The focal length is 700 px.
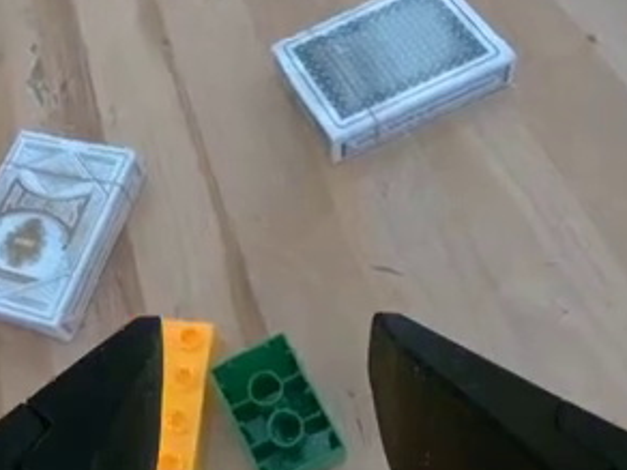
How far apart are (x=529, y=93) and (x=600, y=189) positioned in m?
0.056

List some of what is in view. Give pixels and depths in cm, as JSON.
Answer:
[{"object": "green brick", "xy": [275, 408], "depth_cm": 25.3}, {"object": "yellow brick", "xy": [185, 400], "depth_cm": 25.5}]

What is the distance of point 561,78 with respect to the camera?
339 mm

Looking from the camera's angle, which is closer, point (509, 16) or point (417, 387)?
point (417, 387)

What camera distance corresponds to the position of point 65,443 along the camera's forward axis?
62 millimetres

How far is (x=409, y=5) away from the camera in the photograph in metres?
0.349

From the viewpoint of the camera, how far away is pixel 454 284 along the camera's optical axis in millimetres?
293

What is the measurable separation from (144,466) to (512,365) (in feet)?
0.695

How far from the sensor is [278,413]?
248 mm

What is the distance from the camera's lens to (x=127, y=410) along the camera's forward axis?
0.075m

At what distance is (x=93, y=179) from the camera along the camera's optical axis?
1.004ft

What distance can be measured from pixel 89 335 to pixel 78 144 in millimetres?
91

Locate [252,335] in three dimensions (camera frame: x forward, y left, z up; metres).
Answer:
(0.287, 0.026, -0.042)

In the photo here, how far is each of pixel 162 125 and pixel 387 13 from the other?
0.124 meters

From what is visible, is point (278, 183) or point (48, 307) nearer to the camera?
point (48, 307)

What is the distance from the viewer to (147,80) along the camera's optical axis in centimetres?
35.7

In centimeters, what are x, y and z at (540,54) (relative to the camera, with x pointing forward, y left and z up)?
(34.5, -10.4, 8.5)

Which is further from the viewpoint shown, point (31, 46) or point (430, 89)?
point (31, 46)
